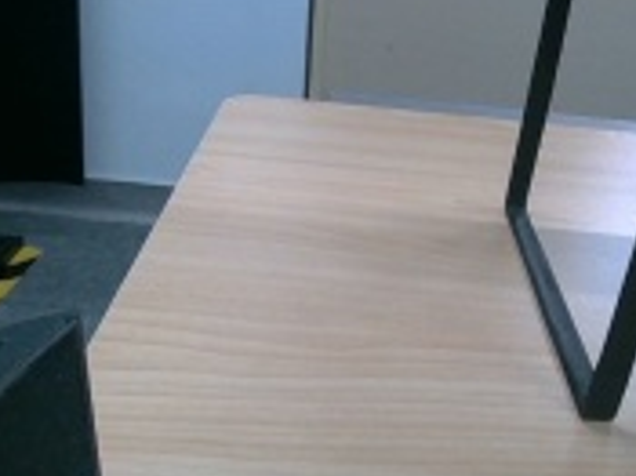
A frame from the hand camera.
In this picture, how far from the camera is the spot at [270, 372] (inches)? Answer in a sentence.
The spot at [270, 372] sits 13.2 inches from the camera.
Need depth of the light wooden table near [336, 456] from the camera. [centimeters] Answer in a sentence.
The distance from the camera to the light wooden table near [336, 456] is 29.0 centimeters.
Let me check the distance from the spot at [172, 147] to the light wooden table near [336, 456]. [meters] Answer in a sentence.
The direct distance between the spot at [172, 147] and the light wooden table near [336, 456] works out to 1.541 meters.
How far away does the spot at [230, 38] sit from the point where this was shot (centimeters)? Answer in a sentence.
The range from the camera to the spot at [230, 38] is 166.9 centimeters.
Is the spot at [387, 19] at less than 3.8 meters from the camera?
Yes
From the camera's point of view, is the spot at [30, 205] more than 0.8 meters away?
Yes
